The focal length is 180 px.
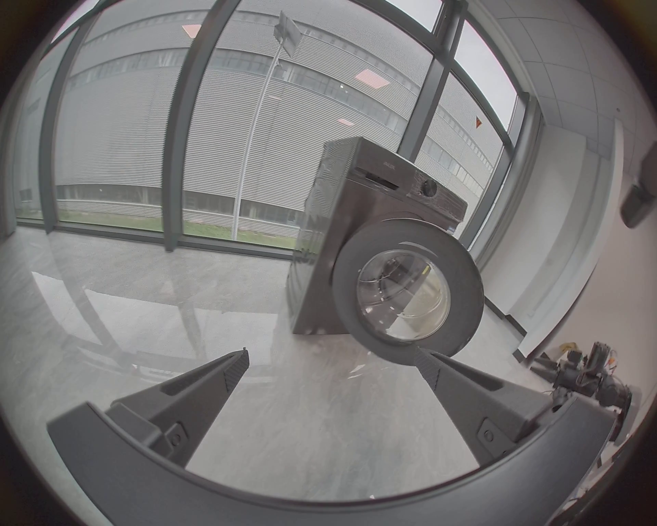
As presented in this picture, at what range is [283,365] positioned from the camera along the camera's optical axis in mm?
665

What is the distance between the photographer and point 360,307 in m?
0.631

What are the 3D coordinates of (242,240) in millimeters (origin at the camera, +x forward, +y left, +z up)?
(1247, 640, 166)

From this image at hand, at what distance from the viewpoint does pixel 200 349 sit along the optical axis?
0.576m

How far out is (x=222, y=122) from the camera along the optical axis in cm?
77.8

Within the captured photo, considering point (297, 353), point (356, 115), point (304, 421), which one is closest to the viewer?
point (304, 421)

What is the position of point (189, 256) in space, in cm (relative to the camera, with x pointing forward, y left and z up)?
(99.0, 91.4, 4.1)

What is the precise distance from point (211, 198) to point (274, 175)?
45.0cm

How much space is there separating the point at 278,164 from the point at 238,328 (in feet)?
3.215

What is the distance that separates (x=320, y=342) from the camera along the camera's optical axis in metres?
0.828

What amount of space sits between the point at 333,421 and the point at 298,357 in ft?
0.988

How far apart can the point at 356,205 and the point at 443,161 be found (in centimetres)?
141.3

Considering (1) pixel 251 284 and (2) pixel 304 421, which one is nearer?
(2) pixel 304 421

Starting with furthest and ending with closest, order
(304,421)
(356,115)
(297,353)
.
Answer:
1. (356,115)
2. (297,353)
3. (304,421)

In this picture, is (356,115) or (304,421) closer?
(304,421)

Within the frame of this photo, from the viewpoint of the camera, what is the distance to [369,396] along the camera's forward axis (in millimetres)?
649

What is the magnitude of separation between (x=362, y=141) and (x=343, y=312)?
1.845ft

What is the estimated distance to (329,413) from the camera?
1.789 feet

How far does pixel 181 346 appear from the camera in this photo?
1.799 feet

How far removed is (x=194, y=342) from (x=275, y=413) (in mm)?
427

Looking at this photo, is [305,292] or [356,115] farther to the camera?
[356,115]

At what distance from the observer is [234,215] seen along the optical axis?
3.695 feet

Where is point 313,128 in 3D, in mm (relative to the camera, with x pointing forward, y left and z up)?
(955, 94, 845)
